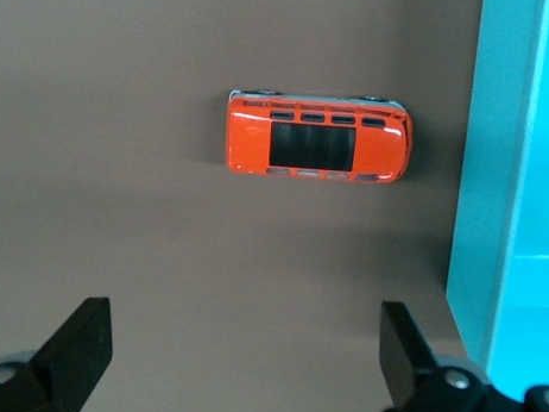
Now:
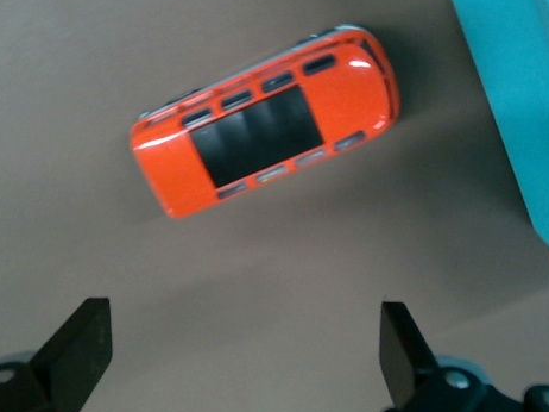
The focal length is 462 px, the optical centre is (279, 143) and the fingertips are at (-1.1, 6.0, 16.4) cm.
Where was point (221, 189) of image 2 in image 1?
[271, 167]
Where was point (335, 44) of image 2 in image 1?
[388, 114]
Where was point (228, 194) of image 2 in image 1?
[274, 173]
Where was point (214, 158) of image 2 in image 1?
[279, 146]
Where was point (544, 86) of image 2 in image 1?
[496, 208]
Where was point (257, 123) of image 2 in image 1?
[318, 139]
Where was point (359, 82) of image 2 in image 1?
[390, 145]
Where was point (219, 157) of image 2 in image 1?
[283, 147]
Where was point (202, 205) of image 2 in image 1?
[253, 171]
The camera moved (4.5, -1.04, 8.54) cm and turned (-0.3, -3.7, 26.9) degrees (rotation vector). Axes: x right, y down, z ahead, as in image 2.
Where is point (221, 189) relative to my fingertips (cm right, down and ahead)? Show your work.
Same point in image 1: (271, 167)
Lens distortion: small
Without the rotation = (271, 167) rotated by (0.3, 3.7, -26.9) degrees = (311, 159)
Shift in x = 311 - 221 = 90 px
Pixels from centre = 311 - 279 = 32 px
Depth = (focal length * move right - pixels from centre * move ahead) / shift = (462 * 4.5 - 32 * 8.54) / 90 = (2079 - 273.28) / 90 = 1805.72 / 90 = 20.1 cm
Right of the camera = (x - centre x) * depth / focal length = (221 - 279) * 20.1 / 462 = -2.5 cm
Down from the camera = (y - centre y) * depth / focal length = (189 - 143) * 20.1 / 462 = 2.0 cm
Offset = (right, down, depth) - fingertips = (-2.5, 2.0, 20.1) - (-1.1, 6.0, 16.4) = (-1.4, -4.0, 3.7) cm
Between the fingers? no
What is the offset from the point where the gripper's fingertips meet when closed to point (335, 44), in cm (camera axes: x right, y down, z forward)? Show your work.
Same point in image 1: (388, 114)
Lens distortion: small
Without the rotation = (388, 114) rotated by (0.3, 3.7, -26.9) degrees = (393, 57)
Shift in x = 393 - 335 = 58 px
Pixels from centre = 393 - 279 = 114 px
Depth = (focal length * move right - pixels from centre * move ahead) / shift = (462 * 4.5 - 114 * 8.54) / 58 = (2079 - 973.56) / 58 = 1105.44 / 58 = 19.1 cm
Right of the camera = (x - centre x) * depth / focal length = (335 - 279) * 19.1 / 462 = 2.3 cm
Down from the camera = (y - centre y) * depth / focal length = (44 - 143) * 19.1 / 462 = -4.1 cm
Offset = (right, down, depth) - fingertips = (2.3, -4.1, 19.1) - (-1.1, 6.0, 16.4) = (3.4, -10.1, 2.7) cm
Between the fingers? no
